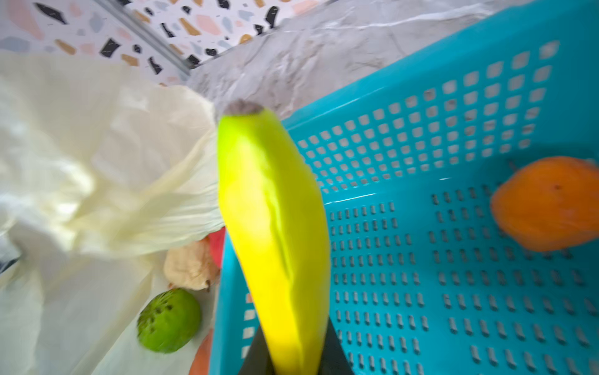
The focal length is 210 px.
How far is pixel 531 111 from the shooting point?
0.435 ft

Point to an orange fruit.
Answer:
(547,202)

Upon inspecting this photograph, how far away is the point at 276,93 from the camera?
0.373 m

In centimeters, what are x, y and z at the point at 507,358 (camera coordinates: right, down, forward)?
(13.8, 10.5, 13.6)

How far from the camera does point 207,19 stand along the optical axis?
20.55 inches

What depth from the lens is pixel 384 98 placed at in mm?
139

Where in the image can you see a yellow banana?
(275,211)

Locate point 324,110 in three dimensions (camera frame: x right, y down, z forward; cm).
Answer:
(2.2, -5.3, 15.7)

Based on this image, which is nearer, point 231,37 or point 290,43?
point 290,43

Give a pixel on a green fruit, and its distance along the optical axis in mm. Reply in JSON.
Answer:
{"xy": [168, 319], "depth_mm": 261}

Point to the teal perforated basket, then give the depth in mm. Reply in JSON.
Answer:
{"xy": [454, 259], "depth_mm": 166}

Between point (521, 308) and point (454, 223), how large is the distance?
0.201 ft

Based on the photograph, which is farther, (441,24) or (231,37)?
(231,37)

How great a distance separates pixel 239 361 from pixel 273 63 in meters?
0.429

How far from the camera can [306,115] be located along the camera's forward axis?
16.4 centimetres

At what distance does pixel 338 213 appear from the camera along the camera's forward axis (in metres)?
0.234

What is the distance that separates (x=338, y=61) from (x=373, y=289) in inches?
11.35

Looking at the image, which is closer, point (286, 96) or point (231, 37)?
point (286, 96)

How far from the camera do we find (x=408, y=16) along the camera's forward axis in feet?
0.881

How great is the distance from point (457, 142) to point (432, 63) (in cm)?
6.7

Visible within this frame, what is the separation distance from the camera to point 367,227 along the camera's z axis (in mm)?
213
